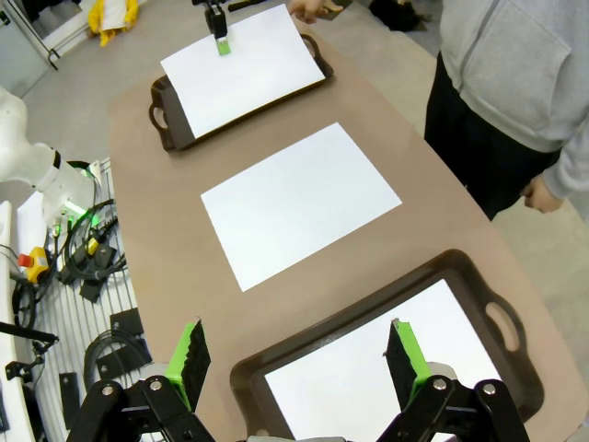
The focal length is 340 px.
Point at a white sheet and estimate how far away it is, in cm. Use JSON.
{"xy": [314, 192], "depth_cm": 49.7}
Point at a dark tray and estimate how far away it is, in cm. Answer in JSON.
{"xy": [453, 266], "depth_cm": 40.7}
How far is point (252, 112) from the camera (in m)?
0.59
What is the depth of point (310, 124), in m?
0.55
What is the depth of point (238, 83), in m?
0.58
